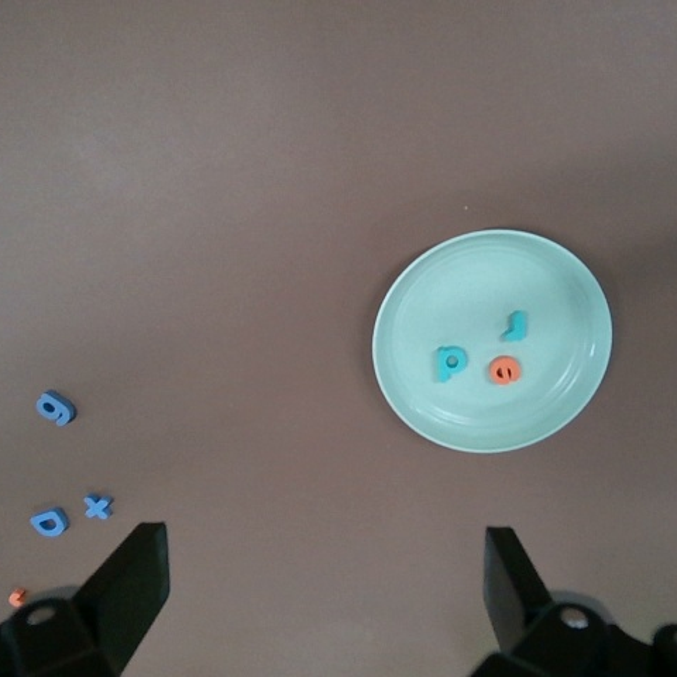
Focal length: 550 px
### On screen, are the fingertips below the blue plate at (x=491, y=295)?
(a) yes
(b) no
a

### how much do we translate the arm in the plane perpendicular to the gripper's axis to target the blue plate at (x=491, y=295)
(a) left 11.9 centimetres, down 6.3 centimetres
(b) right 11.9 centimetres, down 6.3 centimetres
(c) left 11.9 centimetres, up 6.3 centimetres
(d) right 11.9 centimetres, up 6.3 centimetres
d

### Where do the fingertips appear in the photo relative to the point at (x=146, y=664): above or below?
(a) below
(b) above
b

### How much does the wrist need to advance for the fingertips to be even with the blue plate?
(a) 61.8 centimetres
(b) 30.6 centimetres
b

